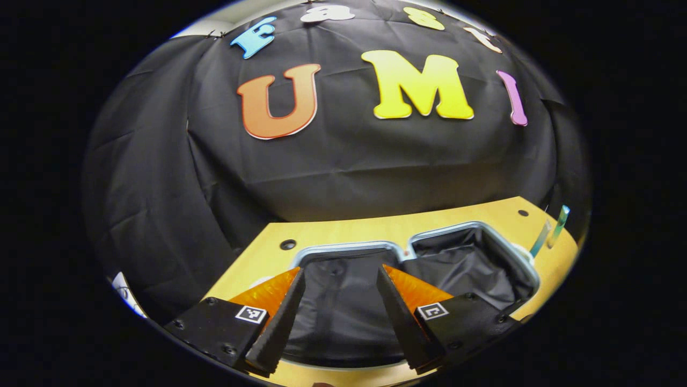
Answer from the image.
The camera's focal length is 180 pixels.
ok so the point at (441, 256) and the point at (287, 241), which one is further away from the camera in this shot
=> The point at (287, 241) sits farther back.
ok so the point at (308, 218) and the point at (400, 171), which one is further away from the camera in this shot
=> The point at (308, 218) sits farther back.
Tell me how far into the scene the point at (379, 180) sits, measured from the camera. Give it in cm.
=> It's 50.8 cm away.
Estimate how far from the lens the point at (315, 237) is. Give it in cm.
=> Depth: 47.8 cm.
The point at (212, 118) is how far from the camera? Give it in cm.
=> That's 45.8 cm.
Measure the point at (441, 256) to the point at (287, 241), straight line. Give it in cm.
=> Roughly 41.2 cm.
